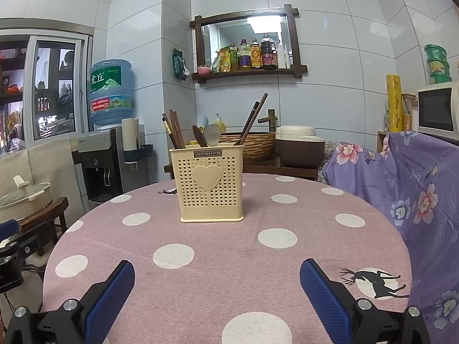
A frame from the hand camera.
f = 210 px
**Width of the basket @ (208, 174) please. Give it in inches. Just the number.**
5.2

